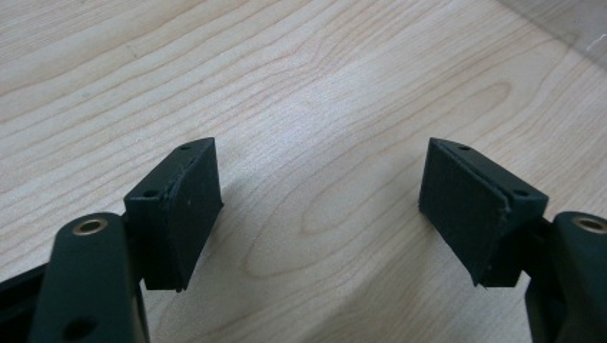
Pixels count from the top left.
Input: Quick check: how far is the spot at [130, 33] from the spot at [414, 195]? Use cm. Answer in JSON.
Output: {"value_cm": 13.5}
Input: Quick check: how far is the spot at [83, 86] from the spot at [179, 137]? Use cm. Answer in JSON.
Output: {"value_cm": 4.8}
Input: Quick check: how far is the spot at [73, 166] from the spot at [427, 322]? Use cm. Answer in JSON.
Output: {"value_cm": 12.6}
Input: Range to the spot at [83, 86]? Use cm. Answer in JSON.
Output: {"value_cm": 12.2}
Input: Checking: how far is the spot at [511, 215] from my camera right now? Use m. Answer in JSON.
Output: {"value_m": 0.061}
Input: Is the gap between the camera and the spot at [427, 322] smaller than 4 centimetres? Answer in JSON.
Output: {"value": false}
